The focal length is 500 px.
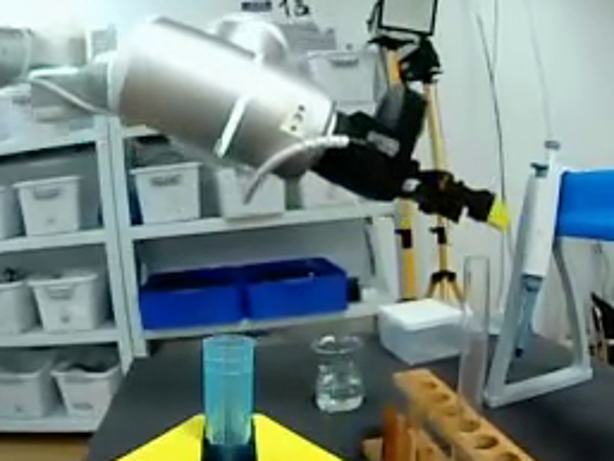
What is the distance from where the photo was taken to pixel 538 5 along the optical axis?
9.213 feet

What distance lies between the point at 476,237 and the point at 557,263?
2247 millimetres

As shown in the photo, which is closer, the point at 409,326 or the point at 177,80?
the point at 177,80

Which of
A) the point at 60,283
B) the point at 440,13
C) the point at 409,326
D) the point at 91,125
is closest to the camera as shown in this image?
the point at 409,326

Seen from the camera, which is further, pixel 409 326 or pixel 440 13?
pixel 440 13

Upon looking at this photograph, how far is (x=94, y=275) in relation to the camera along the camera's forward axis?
1.95 m

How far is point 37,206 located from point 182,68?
181.3cm

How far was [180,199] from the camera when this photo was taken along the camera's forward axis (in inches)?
79.51

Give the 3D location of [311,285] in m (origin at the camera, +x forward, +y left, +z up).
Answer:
(2.032, -0.021, -0.220)

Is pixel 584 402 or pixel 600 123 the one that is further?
pixel 600 123

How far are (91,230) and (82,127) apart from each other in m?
0.47

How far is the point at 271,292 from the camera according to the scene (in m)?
2.01

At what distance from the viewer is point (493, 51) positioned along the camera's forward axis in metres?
2.75

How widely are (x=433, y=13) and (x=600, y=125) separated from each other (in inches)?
68.09

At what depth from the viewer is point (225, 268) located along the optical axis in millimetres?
2487

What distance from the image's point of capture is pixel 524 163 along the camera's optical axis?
9.153 feet

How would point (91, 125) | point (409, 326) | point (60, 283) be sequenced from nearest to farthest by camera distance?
point (409, 326) → point (60, 283) → point (91, 125)

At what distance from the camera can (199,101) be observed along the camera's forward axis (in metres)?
0.40

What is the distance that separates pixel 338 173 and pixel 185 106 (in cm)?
14.8

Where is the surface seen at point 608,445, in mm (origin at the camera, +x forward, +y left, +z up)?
(409, -312, -209)

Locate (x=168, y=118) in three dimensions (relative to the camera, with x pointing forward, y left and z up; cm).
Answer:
(40.2, 11.4, 9.4)

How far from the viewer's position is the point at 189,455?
102 millimetres

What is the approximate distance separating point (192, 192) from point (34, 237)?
2.313ft
